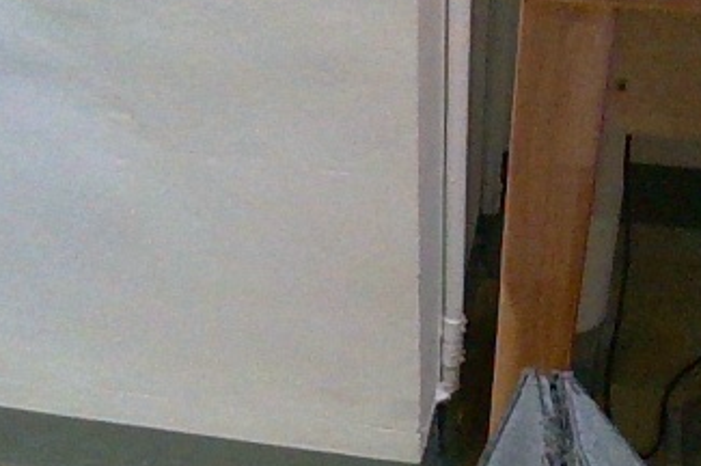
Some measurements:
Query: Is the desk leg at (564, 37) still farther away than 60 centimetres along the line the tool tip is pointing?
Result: no
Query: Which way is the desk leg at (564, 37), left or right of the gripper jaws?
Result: Right, no doubt.
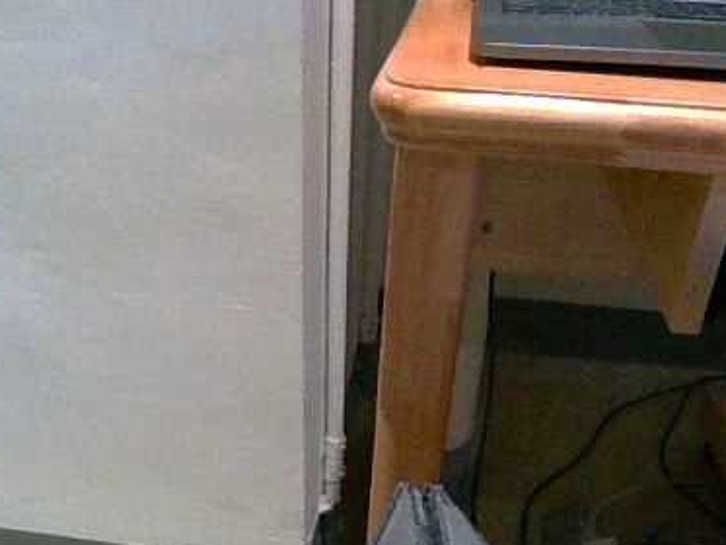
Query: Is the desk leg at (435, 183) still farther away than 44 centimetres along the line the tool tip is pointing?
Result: no
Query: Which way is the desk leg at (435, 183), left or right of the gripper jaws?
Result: Right, no doubt.
